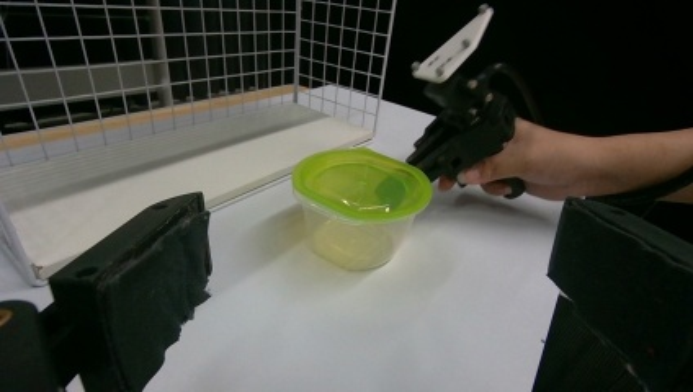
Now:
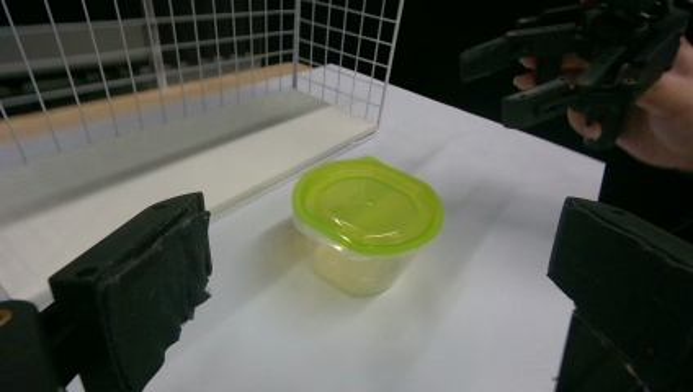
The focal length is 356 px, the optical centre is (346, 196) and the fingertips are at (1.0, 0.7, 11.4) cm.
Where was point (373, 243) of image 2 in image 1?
[367, 212]
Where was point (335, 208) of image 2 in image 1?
[332, 186]
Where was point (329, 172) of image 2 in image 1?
[326, 159]
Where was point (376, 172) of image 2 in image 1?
[370, 160]
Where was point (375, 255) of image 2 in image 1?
[368, 220]
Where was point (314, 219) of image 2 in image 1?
[313, 193]
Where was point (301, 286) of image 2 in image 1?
[301, 263]
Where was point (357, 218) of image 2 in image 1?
[352, 193]
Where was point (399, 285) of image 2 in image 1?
[395, 262]
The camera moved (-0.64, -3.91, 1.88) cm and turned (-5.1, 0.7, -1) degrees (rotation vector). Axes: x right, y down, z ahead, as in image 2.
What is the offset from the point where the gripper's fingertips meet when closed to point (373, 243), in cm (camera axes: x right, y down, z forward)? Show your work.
Same point in image 1: (367, 212)
Lens distortion: small
Without the rotation = (367, 212) rotated by (5.1, -0.7, 1) degrees = (363, 181)
Shift in y = 181 - 243 = -62 px
Pixels from centre = 181 - 196 = -15 px
Depth = (focal length * move down - pixels from centre * move ahead) / shift = (356 * (-3.91) - (-15) * 1.88) / (-62) = (-1391.96 - (-28.2)) / (-62) = -1363.76 / (-62) = 22.0 cm
Right of the camera = (x - centre x) * depth / focal length = (373 - 346) * 22.0 / 356 = 1.7 cm
Down from the camera = (y - centre y) * depth / focal length = (243 - 196) * 22.0 / 356 = 2.9 cm
From the fingertips = (right, down, depth) - fingertips = (1.7, 2.9, 22.0) - (1.0, 0.7, 11.4) = (0.7, 2.2, 10.6) cm
Between the fingers? no
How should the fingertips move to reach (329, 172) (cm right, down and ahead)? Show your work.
Same point in image 1: (326, 159)
Lens distortion: small
Without the rotation = (326, 159) rotated by (5.1, -0.7, 1) degrees = (322, 126)
Shift in y = 126 - 172 = -46 px
Pixels from centre = 126 - 196 = -70 px
Depth = (focal length * move down - pixels from centre * move ahead) / shift = (356 * (-3.91) - (-70) * 1.88) / (-46) = (-1391.96 - (-131.6)) / (-46) = -1260.36 / (-46) = 27.4 cm
Right of the camera = (x - centre x) * depth / focal length = (329 - 346) * 27.4 / 356 = -1.3 cm
Down from the camera = (y - centre y) * depth / focal length = (172 - 196) * 27.4 / 356 = -1.8 cm
From the fingertips = (right, down, depth) - fingertips = (-1.3, -1.8, 27.4) - (1.0, 0.7, 11.4) = (-2.3, -2.5, 16.0) cm
Between the fingers? no
